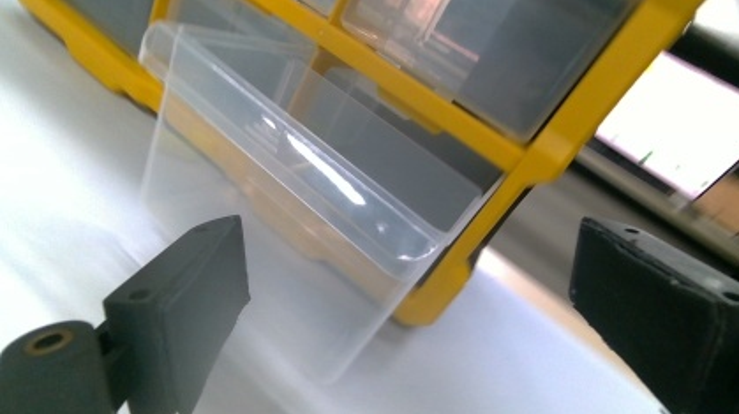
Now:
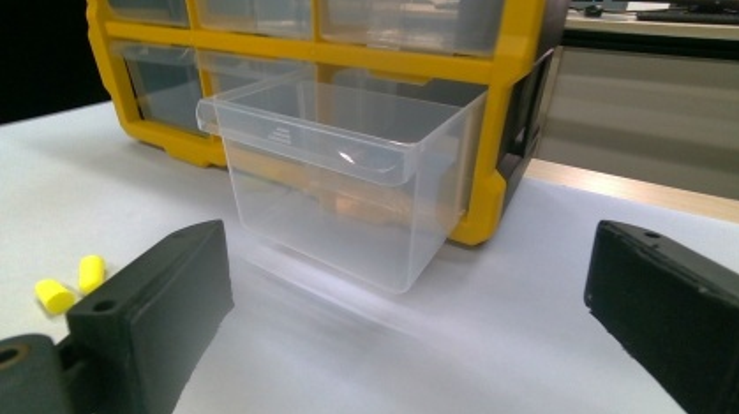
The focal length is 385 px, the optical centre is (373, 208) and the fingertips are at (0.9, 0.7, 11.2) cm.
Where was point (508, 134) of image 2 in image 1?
[491, 225]
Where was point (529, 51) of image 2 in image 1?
[567, 162]
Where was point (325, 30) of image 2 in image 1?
[347, 15]
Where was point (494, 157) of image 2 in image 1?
[474, 247]
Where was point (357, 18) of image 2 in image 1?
[383, 17]
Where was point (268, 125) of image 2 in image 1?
[249, 108]
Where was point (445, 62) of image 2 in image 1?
[471, 124]
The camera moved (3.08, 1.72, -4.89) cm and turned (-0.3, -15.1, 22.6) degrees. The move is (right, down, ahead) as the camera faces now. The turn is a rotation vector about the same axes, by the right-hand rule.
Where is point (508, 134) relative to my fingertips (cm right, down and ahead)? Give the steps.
Same point in image 1: (491, 225)
Lens distortion: small
With the camera's turn undone = (491, 225) rotated by (0.3, 15.1, -22.6) degrees = (609, 151)
Shift in x = 609 - 508 = 101 px
Pixels from centre = 609 - 373 = 236 px
Depth = (focal length * move right - pixels from centre * move ahead) / shift = (385 * 3.08 - 236 * (-4.89)) / 101 = (1185.8 - (-1154.04)) / 101 = 2339.84 / 101 = 23.2 cm
Right of the camera = (x - centre x) * depth / focal length = (508 - 373) * 23.2 / 385 = 8.1 cm
Down from the camera = (y - centre y) * depth / focal length = (134 - 208) * 23.2 / 385 = -4.5 cm
From the fingertips = (right, down, depth) - fingertips = (8.1, -4.5, 23.2) - (0.9, 0.7, 11.2) = (7.2, -5.2, 12.0) cm
Would closing now pinch that exact spot? no
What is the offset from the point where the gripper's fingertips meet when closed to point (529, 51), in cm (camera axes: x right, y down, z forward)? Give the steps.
Same point in image 1: (567, 162)
Lens distortion: small
With the camera's turn undone = (567, 162) rotated by (0.3, 15.1, -22.6) degrees = (672, 45)
Shift in x = 672 - 529 = 143 px
Pixels from centre = 672 - 373 = 299 px
Depth = (focal length * move right - pixels from centre * move ahead) / shift = (385 * 3.08 - 299 * (-4.89)) / 143 = (1185.8 - (-1462.11)) / 143 = 2647.91 / 143 = 18.5 cm
Right of the camera = (x - centre x) * depth / focal length = (529 - 373) * 18.5 / 385 = 7.5 cm
Down from the camera = (y - centre y) * depth / focal length = (51 - 208) * 18.5 / 385 = -7.5 cm
From the fingertips = (right, down, depth) - fingertips = (7.5, -7.5, 18.5) - (0.9, 0.7, 11.2) = (6.6, -8.2, 7.3) cm
Would closing now pinch that exact spot? no
